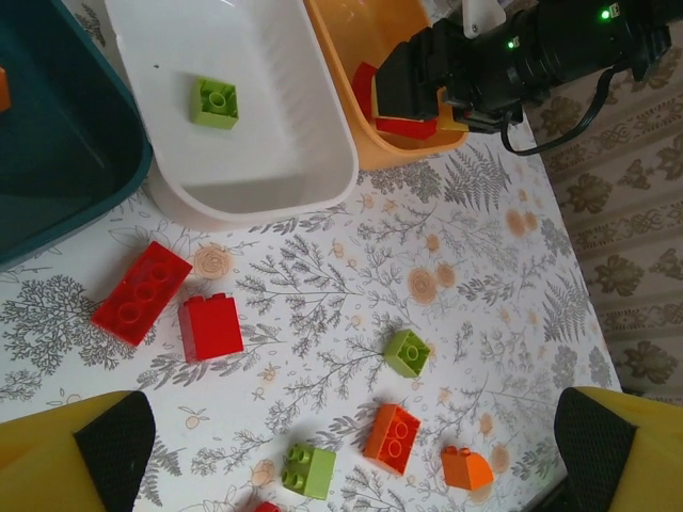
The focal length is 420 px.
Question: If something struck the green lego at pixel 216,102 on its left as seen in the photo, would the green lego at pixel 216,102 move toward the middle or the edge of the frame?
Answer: the middle

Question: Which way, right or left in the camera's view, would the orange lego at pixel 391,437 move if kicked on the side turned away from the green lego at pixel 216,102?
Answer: left

